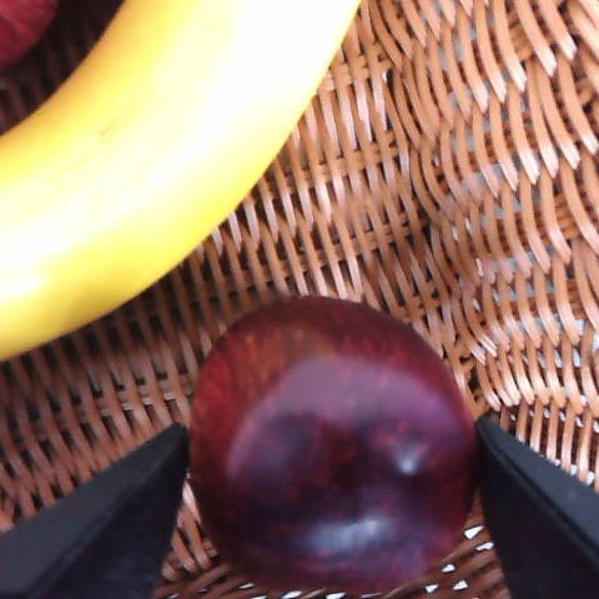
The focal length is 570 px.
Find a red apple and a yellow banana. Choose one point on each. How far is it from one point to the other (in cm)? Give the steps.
Red apple: pixel (335, 449), depth ≈ 9.7 cm
Yellow banana: pixel (51, 224), depth ≈ 10.5 cm
Offset in the image plane ≈ 6.6 cm
Depth offset = 10.5 − 9.7 = 0.8 cm
Straight-line distance = √(offset in the image plane² + depth offset²) = √(6.6² + 0.8²) = 6.6 cm
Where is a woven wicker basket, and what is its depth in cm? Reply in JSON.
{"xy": [469, 181], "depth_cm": 14.7}
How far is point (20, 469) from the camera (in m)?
0.144
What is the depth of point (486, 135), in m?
0.140
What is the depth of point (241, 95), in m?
0.108
